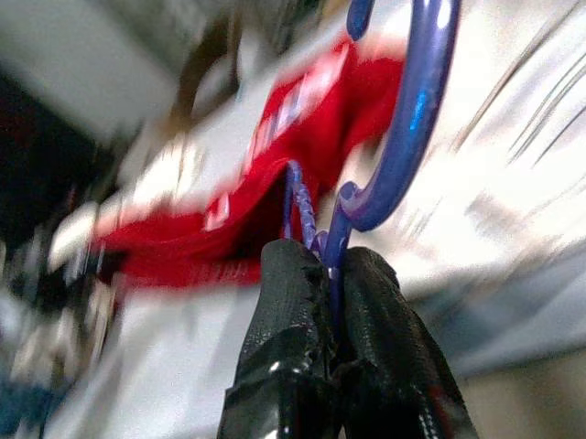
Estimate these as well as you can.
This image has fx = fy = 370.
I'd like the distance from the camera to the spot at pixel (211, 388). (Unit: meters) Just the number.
0.296
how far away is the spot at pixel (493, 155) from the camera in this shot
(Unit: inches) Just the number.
8.6
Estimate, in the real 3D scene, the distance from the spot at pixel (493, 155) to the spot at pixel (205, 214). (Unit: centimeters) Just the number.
20.7
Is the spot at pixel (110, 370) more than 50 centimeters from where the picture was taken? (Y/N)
N
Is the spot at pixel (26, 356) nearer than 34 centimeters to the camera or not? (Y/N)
N
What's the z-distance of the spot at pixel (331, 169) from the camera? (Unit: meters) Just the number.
0.305
